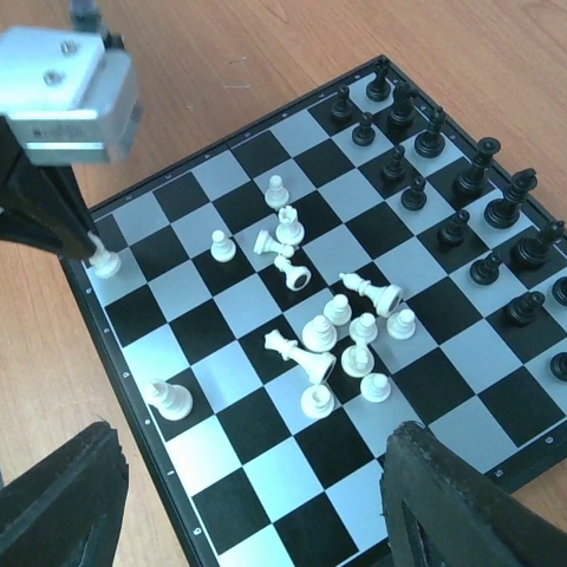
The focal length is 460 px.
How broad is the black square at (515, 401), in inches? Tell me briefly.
Around 1.2 inches across.

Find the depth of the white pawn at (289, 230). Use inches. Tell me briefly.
11.3 inches, roughly.

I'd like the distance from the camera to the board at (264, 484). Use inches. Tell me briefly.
Close to 9.6 inches.

